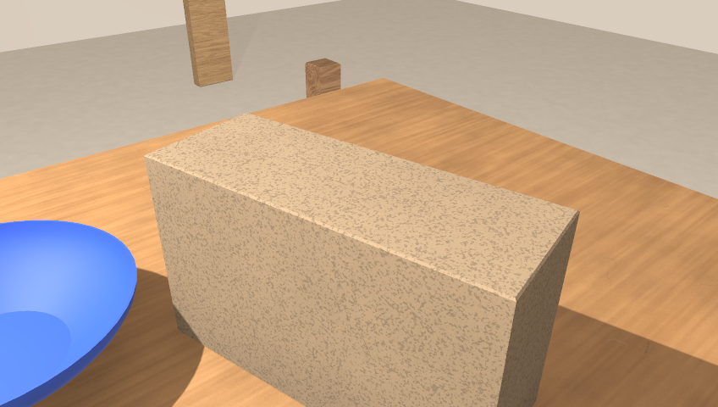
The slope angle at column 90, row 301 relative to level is 33°.
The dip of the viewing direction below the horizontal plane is 30°.
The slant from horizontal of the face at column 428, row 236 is 0°.
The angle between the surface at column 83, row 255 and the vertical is 43°.
